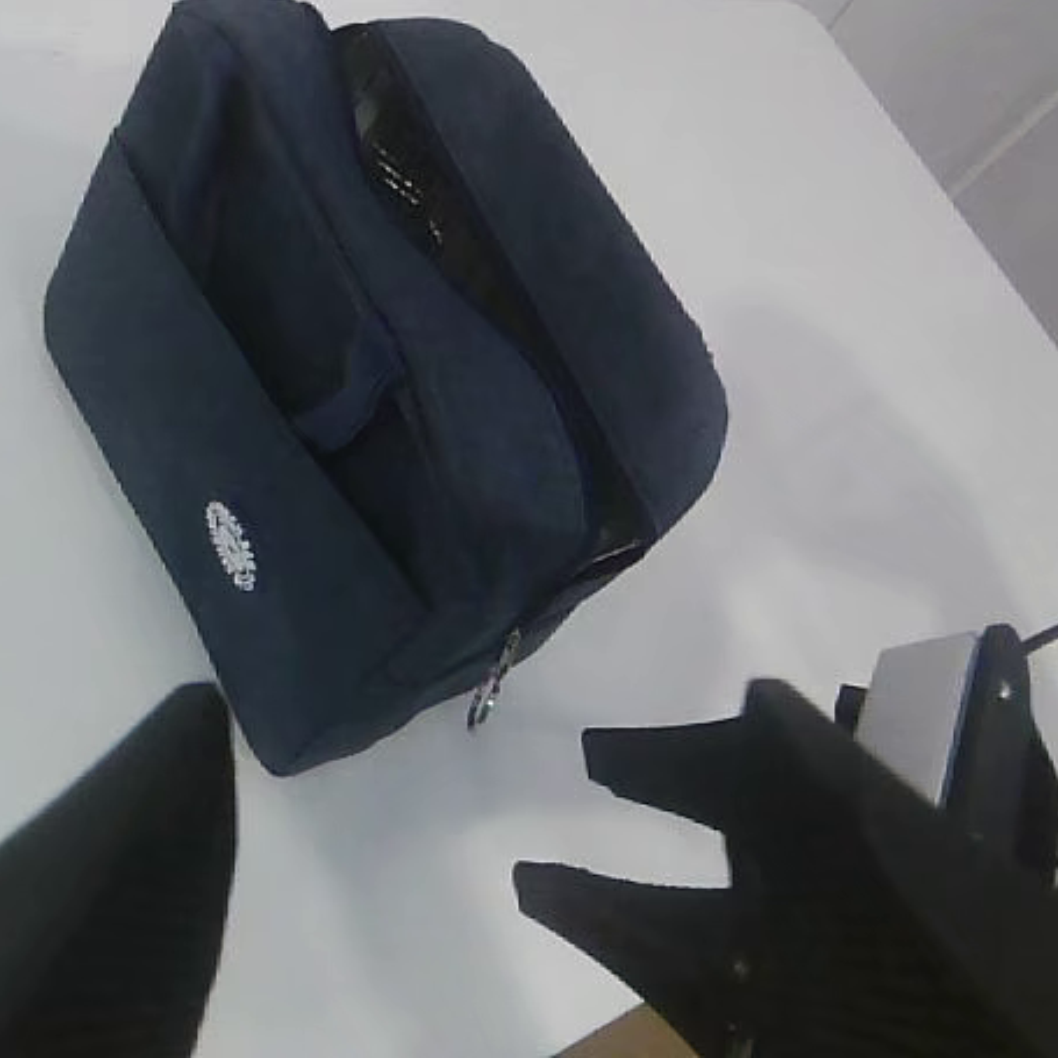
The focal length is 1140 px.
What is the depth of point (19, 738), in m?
0.391
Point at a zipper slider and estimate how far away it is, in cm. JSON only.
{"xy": [487, 696], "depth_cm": 43.3}
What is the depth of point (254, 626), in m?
0.383
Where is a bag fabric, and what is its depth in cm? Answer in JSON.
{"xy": [387, 373], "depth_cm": 30.3}
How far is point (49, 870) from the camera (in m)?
0.082
